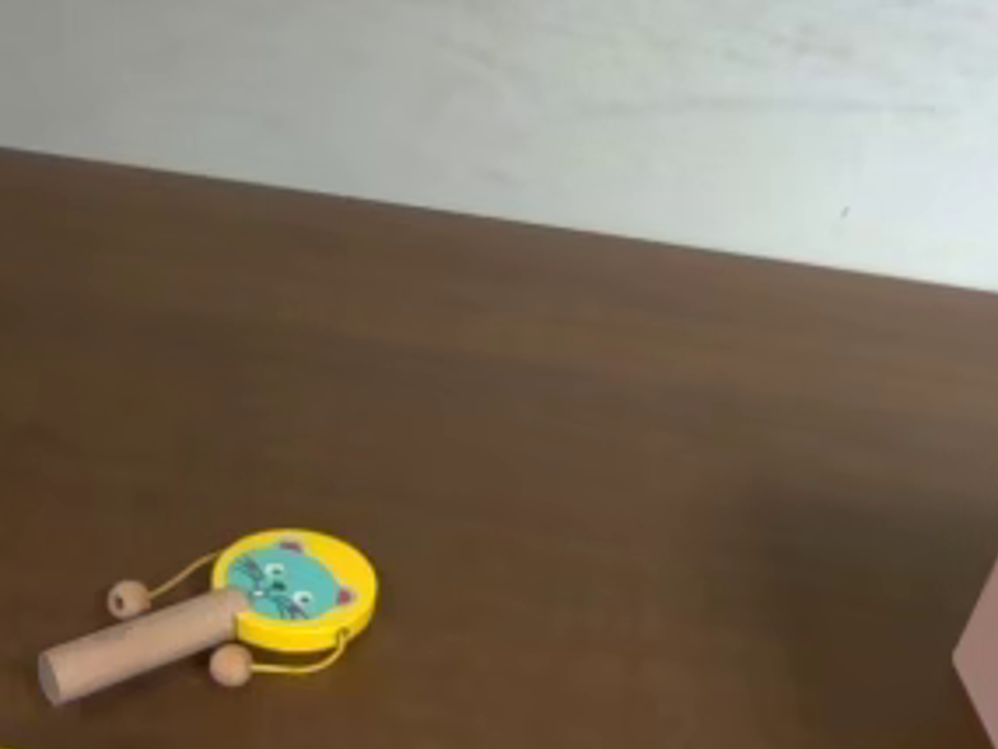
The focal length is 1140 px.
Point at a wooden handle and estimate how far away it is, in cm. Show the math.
Position in the image: (131, 649)
Opposite edges: (40, 682), (244, 607)
Apparent size = √((244 - 40)² + (682 - 607)²) = 217 px
True size ≈ 5.8 cm
Distance = focal length · true size / apparent size = 1140 · 5.8 / 217 = 30.5 cm
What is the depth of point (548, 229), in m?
0.623
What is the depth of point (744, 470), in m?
0.446
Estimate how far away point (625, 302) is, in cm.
55.8
